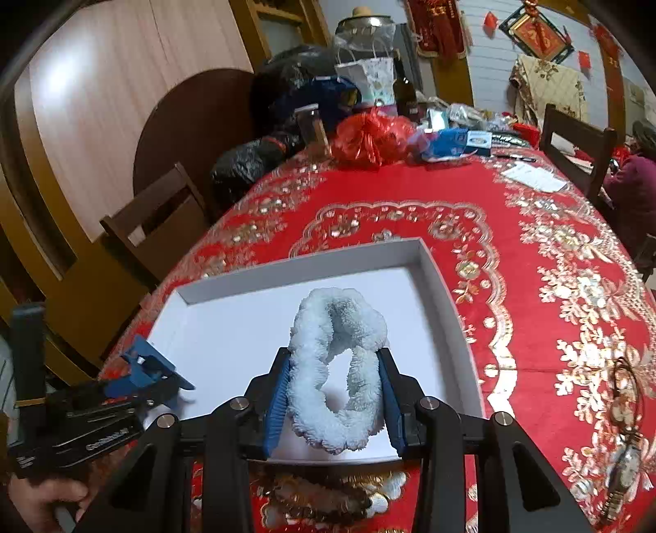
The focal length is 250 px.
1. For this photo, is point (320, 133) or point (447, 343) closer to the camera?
point (447, 343)
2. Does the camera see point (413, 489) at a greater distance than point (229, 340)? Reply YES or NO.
NO
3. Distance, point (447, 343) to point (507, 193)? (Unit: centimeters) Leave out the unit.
34.6
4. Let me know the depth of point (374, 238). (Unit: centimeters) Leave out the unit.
33.9
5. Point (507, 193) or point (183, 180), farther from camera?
point (183, 180)
